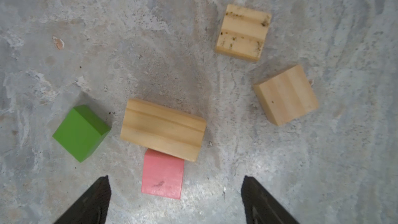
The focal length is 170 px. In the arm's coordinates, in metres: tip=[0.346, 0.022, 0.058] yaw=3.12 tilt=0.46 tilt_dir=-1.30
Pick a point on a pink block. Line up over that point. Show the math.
Pink block: pixel (162, 174)
Spot straight below the gripper: (178, 161)
Error right in the image ~ -0.013 m
Error up in the image ~ -0.010 m
Image right, in the arm's axes = (cos(yaw), sin(yaw)) = (cos(3.12), sin(3.12)) = (-1.000, 0.022)
Image up, in the arm's axes = (-sin(yaw), cos(yaw)) = (-0.022, -1.000)
Move = error right * image right + error up * image up = -0.013 * (-1.000, 0.022) + (-0.010) * (-0.022, -1.000) = (0.013, 0.010) m
New position = tip + move = (0.346, 0.022) + (0.013, 0.010) = (0.359, 0.032) m
Length of the move = sqrt(0.013**2 + 0.010**2) = 0.016 m
Lined up to begin with (within 0.02 m)? 0.016 < 0.02, so yes
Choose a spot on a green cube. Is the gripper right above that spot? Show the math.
Green cube: pixel (80, 132)
Spot straight below the gripper: (178, 161)
Error right in the image ~ -0.075 m
Error up in the image ~ 0.018 m
Image right, in the arm's axes = (cos(yaw), sin(yaw)) = (cos(3.12), sin(3.12)) = (-1.000, 0.022)
Image up, in the arm's axes = (-sin(yaw), cos(yaw)) = (-0.022, -1.000)
Move = error right * image right + error up * image up = -0.075 * (-1.000, 0.022) + 0.018 * (-0.022, -1.000) = (0.075, -0.020) m
New position = tip + move = (0.346, 0.022) + (0.075, -0.020) = (0.421, 0.002) m
Length of the move = sqrt(0.075**2 + (-0.020)**2) = 0.078 m
Lined up (within 0.02 m)? 0.078 >= 0.02, so no
